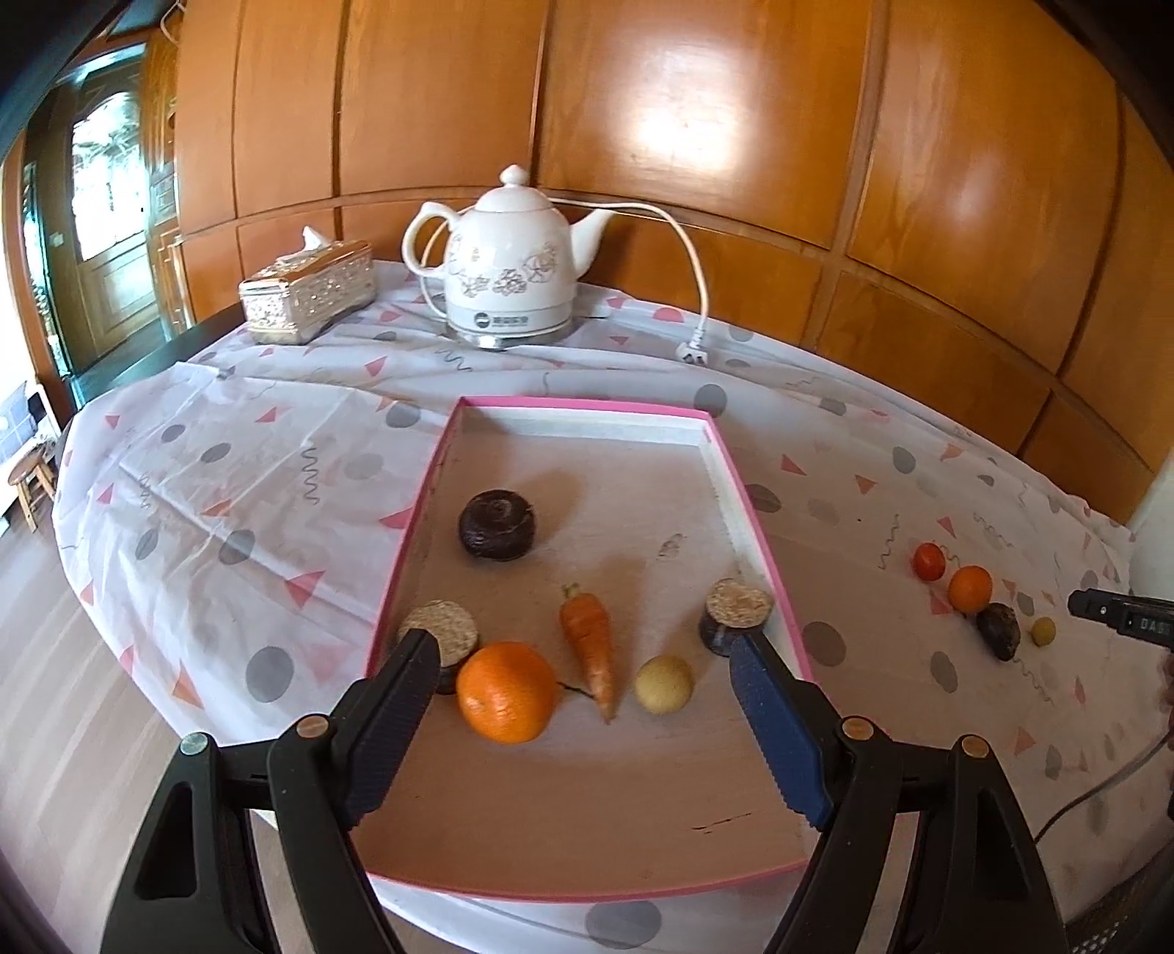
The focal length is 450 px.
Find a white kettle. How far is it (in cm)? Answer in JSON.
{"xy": [515, 260], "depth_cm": 39.5}
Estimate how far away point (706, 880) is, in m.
0.131
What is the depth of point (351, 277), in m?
0.497
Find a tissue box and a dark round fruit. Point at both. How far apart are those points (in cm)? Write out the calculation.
Tissue box: pixel (295, 296), depth ≈ 42.0 cm
Dark round fruit: pixel (495, 528), depth ≈ 23.3 cm
Gap in the image plane ≈ 40.7 cm
Depth gap = 42.0 − 23.3 = 18.7 cm
Distance = √(gap in the image plane² + depth gap²) = √(40.7² + 18.7²) = 44.8 cm
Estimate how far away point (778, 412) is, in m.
0.387
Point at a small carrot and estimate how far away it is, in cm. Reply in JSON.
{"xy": [585, 621], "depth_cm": 20.2}
